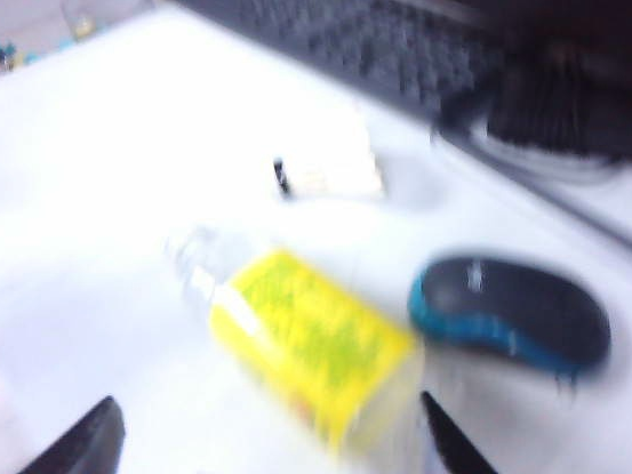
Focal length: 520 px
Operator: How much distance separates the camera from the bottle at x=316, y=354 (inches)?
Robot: 8.4 in.
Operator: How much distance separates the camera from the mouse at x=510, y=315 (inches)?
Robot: 9.6 in.
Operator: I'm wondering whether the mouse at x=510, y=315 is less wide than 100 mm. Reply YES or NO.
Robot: YES.
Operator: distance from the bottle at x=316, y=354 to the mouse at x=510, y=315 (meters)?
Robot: 0.096 m.
